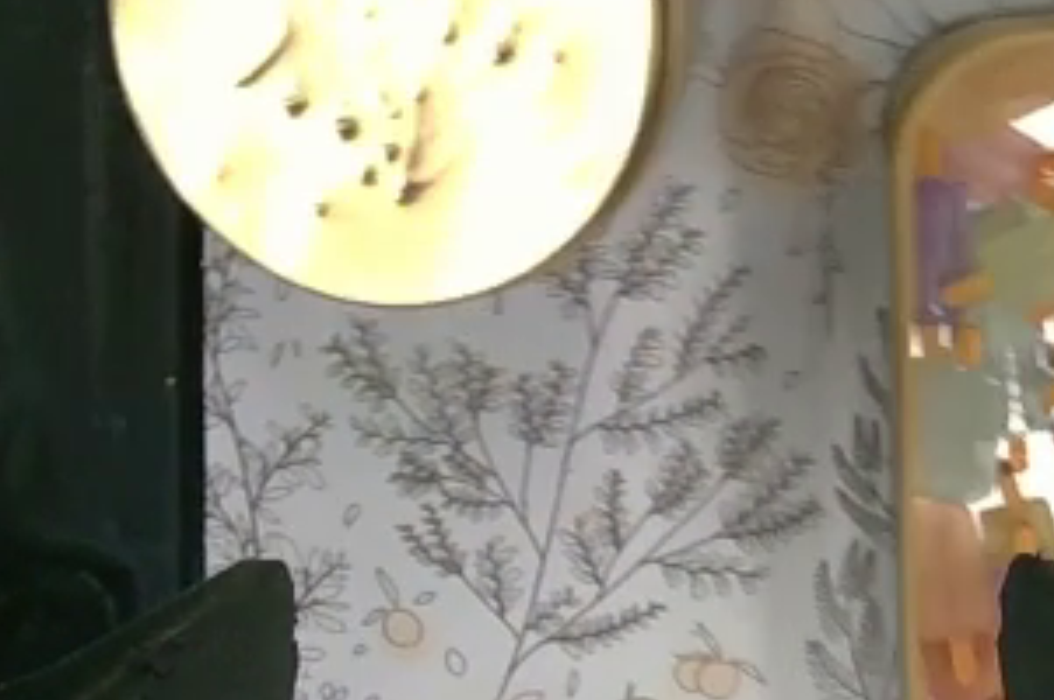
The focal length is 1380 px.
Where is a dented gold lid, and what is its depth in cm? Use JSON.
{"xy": [397, 5], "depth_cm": 19.3}
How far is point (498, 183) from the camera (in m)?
0.199
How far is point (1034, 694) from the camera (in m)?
0.136
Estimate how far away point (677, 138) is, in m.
0.261
